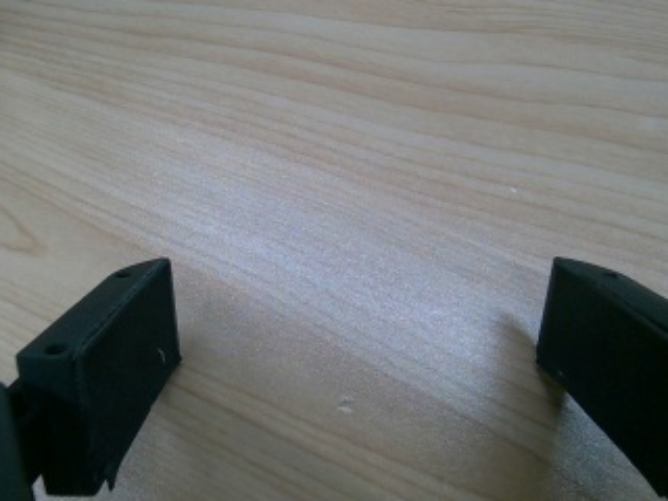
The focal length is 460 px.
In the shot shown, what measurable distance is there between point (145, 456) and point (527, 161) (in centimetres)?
12.3

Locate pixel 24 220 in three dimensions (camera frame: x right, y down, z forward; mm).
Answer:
(-84, -8, 119)

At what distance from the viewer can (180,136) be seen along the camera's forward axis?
0.134 metres

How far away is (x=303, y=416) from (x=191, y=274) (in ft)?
0.146

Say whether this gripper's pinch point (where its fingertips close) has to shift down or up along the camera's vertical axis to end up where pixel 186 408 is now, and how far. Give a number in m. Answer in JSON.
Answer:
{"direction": "down", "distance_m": 0.028}

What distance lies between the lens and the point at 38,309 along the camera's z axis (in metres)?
0.108

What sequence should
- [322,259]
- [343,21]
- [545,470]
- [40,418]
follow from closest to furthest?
[40,418] → [545,470] → [322,259] → [343,21]

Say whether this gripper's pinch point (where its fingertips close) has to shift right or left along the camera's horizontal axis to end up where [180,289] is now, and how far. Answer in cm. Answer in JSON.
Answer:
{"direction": "left", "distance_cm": 4.3}

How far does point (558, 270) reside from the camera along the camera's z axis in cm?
8.4

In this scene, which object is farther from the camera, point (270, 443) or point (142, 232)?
point (142, 232)

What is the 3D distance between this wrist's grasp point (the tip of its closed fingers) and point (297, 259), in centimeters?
1.5

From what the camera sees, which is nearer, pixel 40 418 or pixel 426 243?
pixel 40 418

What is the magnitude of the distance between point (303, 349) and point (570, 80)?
0.399ft

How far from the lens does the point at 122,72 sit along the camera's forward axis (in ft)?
0.480

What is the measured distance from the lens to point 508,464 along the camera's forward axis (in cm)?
9.5

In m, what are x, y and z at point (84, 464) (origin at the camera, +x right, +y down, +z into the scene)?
(-0.034, 0.030, 0.061)

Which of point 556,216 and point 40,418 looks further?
point 556,216

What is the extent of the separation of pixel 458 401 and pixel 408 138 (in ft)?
0.246

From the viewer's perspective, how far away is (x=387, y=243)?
119mm

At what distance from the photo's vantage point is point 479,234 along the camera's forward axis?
0.395 feet

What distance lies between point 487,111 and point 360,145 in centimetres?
4.2

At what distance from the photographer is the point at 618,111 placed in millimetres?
142

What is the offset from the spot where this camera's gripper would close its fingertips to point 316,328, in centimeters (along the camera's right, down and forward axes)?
(-0.9, 1.2, -0.5)

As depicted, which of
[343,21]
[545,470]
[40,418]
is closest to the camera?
[40,418]

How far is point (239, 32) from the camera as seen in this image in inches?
6.15

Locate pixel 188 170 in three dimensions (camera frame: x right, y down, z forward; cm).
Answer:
(-4.2, -2.3, 12.8)

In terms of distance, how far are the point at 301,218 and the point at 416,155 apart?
0.128 feet
